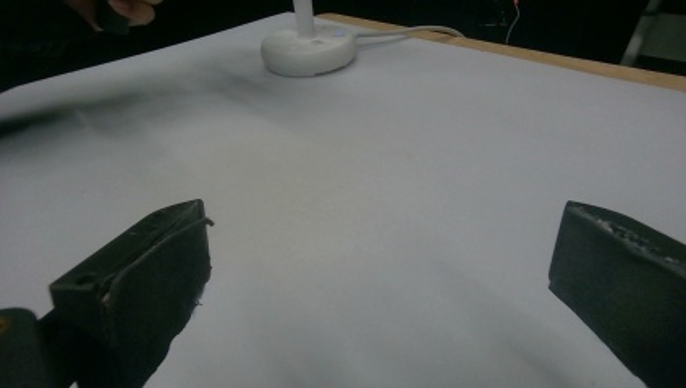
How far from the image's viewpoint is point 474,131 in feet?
0.966

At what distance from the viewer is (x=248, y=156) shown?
0.953ft

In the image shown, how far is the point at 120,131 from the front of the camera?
33.9 cm

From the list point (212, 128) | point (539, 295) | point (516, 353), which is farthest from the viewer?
point (212, 128)

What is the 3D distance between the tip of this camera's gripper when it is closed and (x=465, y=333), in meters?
0.090

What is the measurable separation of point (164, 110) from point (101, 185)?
4.86 inches

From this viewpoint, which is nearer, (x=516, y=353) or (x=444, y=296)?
(x=516, y=353)

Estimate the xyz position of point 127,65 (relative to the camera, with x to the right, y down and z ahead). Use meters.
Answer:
(-0.300, -0.179, 0.486)

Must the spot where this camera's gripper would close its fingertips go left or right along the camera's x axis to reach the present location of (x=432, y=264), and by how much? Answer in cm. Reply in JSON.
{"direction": "right", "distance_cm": 4.1}

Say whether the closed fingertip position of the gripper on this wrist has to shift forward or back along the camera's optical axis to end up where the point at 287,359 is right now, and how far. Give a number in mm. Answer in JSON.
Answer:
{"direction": "forward", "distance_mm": 46}

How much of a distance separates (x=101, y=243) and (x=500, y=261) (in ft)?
0.798

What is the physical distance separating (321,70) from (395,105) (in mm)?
114

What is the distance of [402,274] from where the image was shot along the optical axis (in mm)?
190

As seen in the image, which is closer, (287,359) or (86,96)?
(287,359)

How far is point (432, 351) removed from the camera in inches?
6.16

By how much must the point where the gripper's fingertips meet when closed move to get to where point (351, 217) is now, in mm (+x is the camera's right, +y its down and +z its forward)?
(-3, 9, 114)

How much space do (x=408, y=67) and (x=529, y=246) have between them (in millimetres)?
281

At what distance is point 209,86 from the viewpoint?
1.341ft

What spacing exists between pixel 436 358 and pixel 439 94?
26.7 centimetres

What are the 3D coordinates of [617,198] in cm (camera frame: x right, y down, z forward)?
(17.5, 0.3, 22.2)

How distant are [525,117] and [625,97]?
0.330ft

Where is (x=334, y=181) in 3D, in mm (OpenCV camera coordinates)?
(-6, -8, 256)

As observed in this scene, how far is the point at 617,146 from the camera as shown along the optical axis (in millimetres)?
263

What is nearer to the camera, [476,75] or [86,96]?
[476,75]

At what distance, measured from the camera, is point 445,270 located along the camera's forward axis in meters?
0.190

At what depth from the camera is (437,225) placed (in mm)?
215

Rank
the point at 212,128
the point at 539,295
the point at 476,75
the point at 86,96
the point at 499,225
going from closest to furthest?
1. the point at 539,295
2. the point at 499,225
3. the point at 212,128
4. the point at 476,75
5. the point at 86,96
